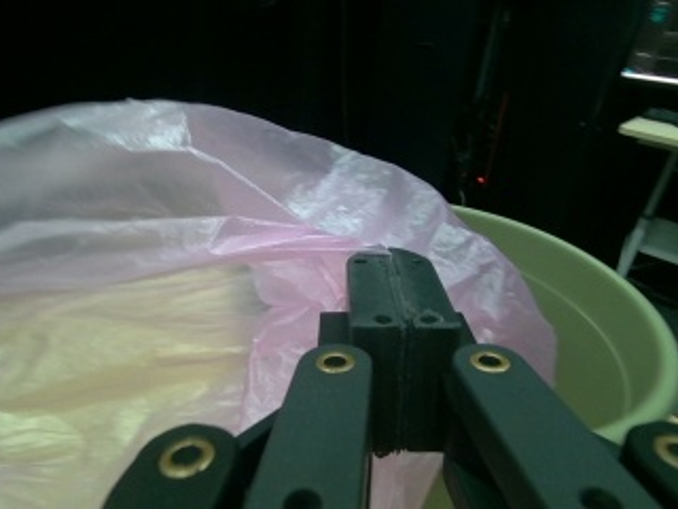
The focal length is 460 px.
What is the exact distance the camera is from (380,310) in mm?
85

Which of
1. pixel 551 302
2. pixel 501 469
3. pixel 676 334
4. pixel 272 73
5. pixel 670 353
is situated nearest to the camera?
pixel 501 469

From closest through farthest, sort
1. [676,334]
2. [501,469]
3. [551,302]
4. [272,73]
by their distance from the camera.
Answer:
1. [501,469]
2. [551,302]
3. [272,73]
4. [676,334]

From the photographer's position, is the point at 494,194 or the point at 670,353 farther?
the point at 494,194

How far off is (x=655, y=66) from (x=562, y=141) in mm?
355

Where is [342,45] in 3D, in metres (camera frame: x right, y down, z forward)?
(0.011, -0.670, 1.474)

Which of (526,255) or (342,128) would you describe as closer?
(526,255)

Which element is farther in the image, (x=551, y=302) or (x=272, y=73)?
(x=272, y=73)

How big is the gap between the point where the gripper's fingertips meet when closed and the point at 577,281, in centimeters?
21.2

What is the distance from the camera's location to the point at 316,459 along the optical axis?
0.053 m

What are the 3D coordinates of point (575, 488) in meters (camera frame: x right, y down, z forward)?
(0.025, 0.025, 0.048)

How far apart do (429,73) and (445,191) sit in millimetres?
525

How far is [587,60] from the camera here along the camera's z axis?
4.950 ft

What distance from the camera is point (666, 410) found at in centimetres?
17.0

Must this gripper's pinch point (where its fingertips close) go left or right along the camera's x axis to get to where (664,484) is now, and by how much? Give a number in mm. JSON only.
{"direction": "right", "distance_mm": 25}

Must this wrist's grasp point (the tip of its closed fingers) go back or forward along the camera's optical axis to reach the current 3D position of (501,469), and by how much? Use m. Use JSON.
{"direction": "back", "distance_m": 0.057}

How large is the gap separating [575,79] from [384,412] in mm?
1795

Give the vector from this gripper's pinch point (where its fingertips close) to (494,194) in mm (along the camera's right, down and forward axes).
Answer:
(674, -272, 1897)

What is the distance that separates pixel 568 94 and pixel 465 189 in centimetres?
55.8

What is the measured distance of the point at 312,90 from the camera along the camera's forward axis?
1.482 m

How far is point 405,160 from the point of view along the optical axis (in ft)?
5.462

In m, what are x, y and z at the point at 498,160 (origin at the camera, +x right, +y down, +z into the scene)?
(0.690, -0.406, 1.967)

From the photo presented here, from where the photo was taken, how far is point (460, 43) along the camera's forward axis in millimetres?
1438

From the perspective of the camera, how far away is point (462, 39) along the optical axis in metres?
1.431

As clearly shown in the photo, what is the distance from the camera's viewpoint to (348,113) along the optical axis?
161.0 cm

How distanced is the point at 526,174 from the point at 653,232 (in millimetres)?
502

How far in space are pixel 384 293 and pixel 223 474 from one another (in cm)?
4.7
